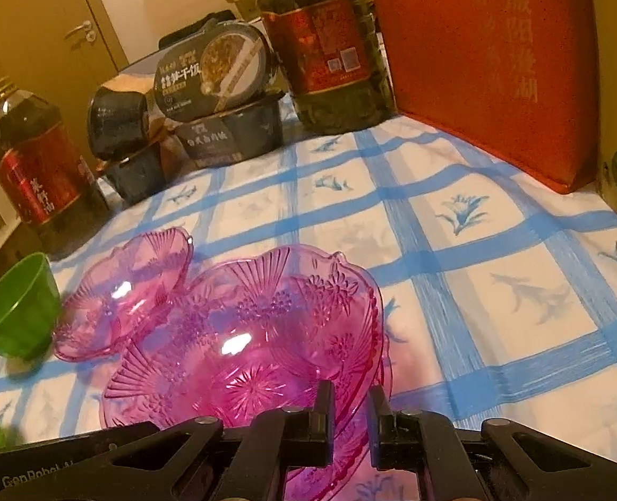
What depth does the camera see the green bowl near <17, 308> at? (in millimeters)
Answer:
I'd say 352 mm.
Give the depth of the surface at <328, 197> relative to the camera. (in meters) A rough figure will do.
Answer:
0.43 m from the camera.
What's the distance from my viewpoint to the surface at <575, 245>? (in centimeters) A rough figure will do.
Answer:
The camera is 26 cm from the surface at <575, 245>.
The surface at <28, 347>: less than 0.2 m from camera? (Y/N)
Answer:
N
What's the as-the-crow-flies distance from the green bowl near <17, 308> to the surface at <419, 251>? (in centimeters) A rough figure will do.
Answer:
approx 42 cm
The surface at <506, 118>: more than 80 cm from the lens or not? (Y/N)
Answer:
N
